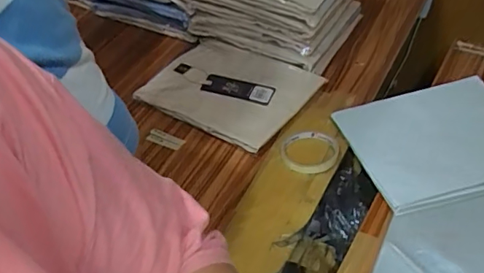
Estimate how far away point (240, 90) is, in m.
0.80
